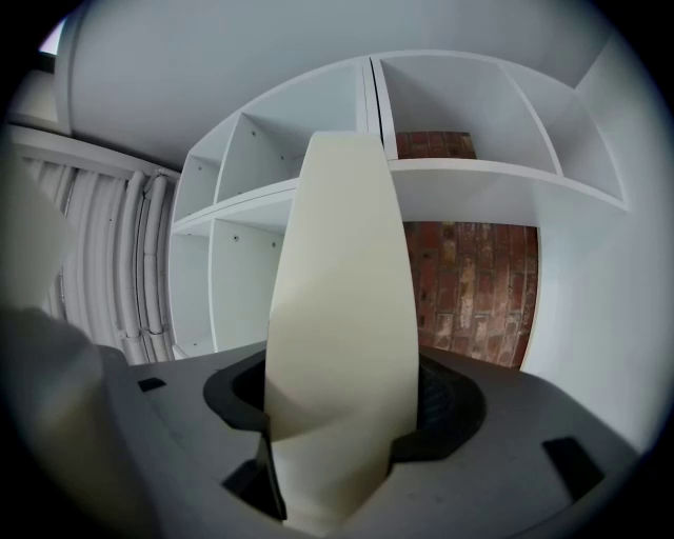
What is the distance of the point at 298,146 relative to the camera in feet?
1.426

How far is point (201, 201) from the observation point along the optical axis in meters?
0.456

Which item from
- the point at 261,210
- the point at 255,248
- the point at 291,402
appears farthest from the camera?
the point at 255,248

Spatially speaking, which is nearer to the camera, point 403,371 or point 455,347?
point 403,371

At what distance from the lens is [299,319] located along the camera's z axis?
0.264 ft

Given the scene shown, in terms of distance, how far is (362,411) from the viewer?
2.46 inches

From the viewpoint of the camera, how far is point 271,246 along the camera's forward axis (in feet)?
1.429

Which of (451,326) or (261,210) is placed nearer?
(261,210)

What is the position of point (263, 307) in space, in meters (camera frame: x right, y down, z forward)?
(-0.208, 0.118, 0.410)

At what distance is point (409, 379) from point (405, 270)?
0.061 meters

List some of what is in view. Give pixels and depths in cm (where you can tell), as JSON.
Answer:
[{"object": "shelf board", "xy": [486, 179]}, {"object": "slab", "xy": [337, 316], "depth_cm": 8.1}]

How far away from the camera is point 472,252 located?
1.259ft

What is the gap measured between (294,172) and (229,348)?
55.5 centimetres

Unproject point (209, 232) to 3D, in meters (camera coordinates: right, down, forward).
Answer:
(-0.399, -0.102, 0.406)

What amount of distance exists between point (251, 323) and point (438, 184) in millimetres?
482

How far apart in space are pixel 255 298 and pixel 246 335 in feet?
0.319

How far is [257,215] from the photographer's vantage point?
27.8 centimetres

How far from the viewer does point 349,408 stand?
2.48 inches
